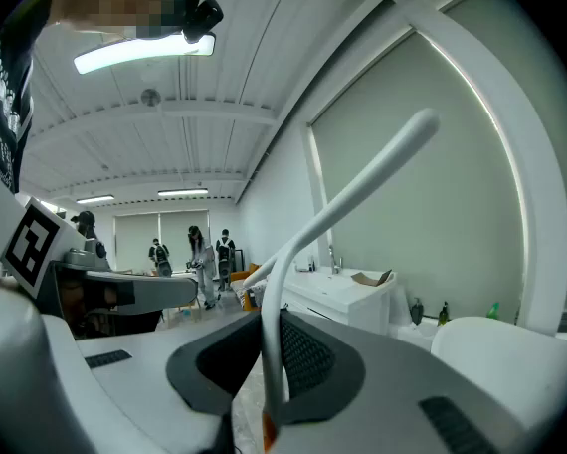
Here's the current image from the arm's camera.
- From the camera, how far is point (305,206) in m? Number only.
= 1.72
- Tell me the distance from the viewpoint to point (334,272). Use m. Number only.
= 1.24
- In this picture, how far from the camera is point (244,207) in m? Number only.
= 4.33
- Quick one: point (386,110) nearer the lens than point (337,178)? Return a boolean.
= True
